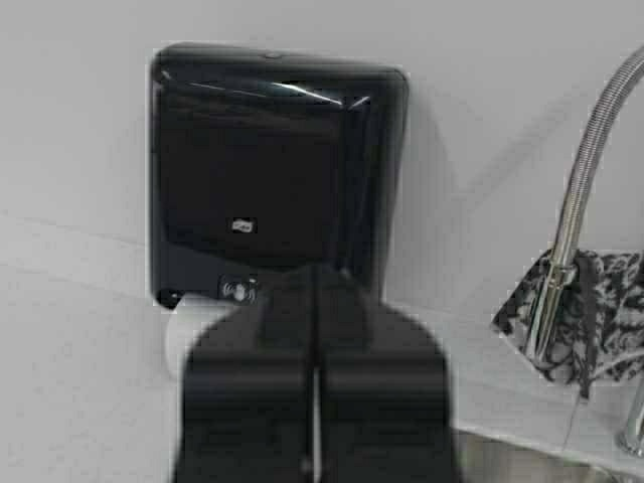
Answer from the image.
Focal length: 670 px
camera distance pixel (429, 316) minus the black paper towel dispenser seen at (273, 171) ... 18.1 cm
camera range to pixel (34, 185) ... 107.0 cm
pixel (564, 332) distance from viewpoint ... 68.6 cm
which farther pixel (10, 262) vs pixel (153, 175) ... Pixel (10, 262)
pixel (42, 343) depth (from camera) ... 93.9 cm
